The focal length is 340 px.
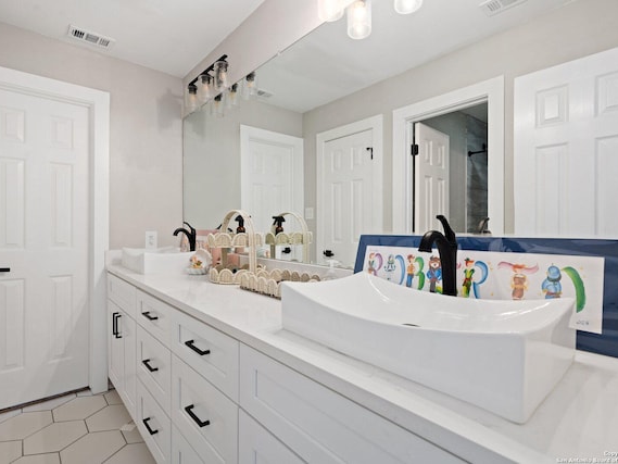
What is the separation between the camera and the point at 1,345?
201 centimetres

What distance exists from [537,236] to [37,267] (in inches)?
104

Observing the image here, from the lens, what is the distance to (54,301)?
2.19 meters

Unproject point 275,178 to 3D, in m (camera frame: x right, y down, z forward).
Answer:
(-0.18, -0.28, 1.78)

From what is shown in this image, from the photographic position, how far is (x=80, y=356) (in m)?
2.27

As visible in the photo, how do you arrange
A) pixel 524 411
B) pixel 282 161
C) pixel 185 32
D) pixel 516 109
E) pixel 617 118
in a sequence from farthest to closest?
pixel 185 32, pixel 282 161, pixel 516 109, pixel 617 118, pixel 524 411

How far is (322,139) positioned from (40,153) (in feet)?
6.06

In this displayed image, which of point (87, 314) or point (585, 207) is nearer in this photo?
point (585, 207)

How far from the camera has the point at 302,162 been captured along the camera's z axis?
5.37 ft

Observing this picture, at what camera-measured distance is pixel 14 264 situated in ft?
6.73

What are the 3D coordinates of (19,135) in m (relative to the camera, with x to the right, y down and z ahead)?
(-1.77, -0.59, 2.04)

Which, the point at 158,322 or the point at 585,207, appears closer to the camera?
the point at 585,207

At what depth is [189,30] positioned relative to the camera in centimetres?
205

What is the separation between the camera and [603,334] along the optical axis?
746 mm

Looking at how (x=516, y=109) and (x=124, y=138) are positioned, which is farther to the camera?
(x=124, y=138)

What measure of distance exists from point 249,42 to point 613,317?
2007 mm

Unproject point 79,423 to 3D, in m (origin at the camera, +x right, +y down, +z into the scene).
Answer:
(-1.32, 1.10, 1.92)

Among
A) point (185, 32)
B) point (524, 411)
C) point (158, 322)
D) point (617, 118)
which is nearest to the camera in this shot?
point (524, 411)

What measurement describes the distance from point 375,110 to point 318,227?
21.9 inches

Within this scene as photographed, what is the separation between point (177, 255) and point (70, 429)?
1.11 meters

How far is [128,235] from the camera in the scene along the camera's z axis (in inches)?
94.9

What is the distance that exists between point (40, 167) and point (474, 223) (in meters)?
2.47

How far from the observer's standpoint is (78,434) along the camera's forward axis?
1.82 metres
